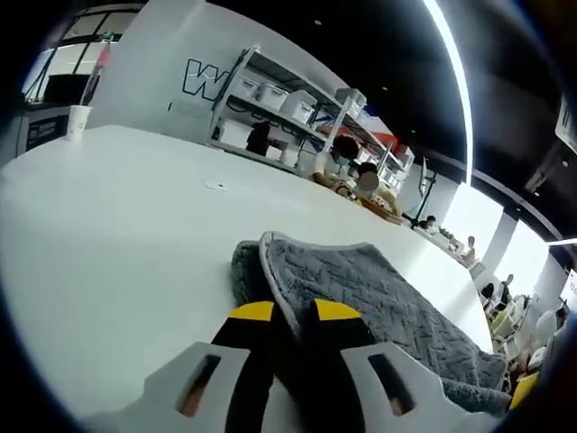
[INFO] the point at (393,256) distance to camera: 42 centimeters
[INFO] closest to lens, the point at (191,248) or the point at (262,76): the point at (191,248)
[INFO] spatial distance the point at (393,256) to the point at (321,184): 109 centimeters
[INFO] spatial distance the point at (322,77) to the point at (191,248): 340 centimeters
